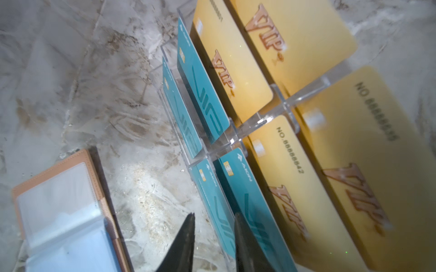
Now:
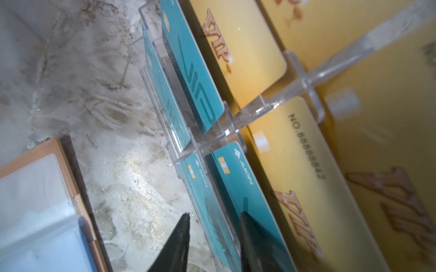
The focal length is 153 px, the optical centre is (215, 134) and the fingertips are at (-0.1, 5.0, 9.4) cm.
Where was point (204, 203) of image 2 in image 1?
[213, 202]
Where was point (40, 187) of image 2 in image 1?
[71, 191]
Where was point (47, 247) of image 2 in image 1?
[77, 245]
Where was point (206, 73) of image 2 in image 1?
[215, 95]
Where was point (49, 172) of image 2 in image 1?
[80, 178]
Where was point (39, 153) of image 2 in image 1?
[71, 162]
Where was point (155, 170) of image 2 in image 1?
[169, 175]
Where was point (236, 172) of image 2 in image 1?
[238, 172]
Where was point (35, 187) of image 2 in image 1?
[67, 191]
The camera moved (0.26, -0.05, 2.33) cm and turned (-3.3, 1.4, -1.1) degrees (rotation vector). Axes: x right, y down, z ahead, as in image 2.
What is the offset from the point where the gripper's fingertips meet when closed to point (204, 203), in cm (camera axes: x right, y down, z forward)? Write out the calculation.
In image 1: (213, 202)
Lens distortion: small, but non-square pixels can throw off triangulation
Estimated depth ≈ 11.9 cm
Right of the camera ≈ -0.9 cm
Down from the camera ≈ 5.1 cm
Offset = (right, down, depth) - fingertips = (-0.9, 5.1, 11.9) - (-0.1, 5.0, 9.4) = (-0.8, 0.1, 2.5) cm
Between the fingers? no
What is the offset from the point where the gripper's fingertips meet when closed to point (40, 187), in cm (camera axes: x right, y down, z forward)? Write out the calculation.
In image 1: (71, 191)
Lens distortion: small
Without the rotation = (71, 191) rotated by (3.3, -1.4, 1.1) degrees = (66, 180)
Parallax in x = 66 - 40 = 26 px
Pixels from centre = 66 - 215 = -149 px
Depth = (focal length × move right - pixels from centre × move ahead) / parallax = (153 × 0.26 - (-149) × 2.33) / 26 = (39.78 - (-347.17)) / 26 = 386.95 / 26 = 14.9 cm
Right of the camera ≈ -17.2 cm
Down from the camera ≈ 4.8 cm
Offset = (right, down, depth) - fingertips = (-17.2, 4.8, 14.9) - (-0.1, 5.0, 9.4) = (-17.1, -0.2, 5.5) cm
Between the fingers? no
